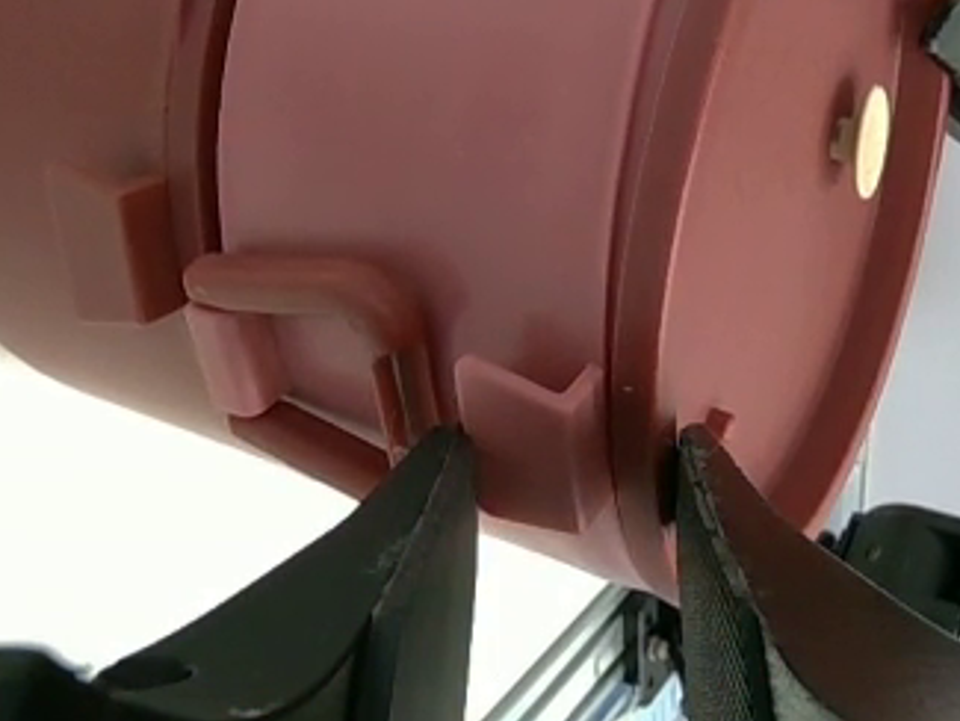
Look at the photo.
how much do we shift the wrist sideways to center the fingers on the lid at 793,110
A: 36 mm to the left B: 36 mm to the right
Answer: B
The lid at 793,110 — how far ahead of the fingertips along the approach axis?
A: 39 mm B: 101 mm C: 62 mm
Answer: C
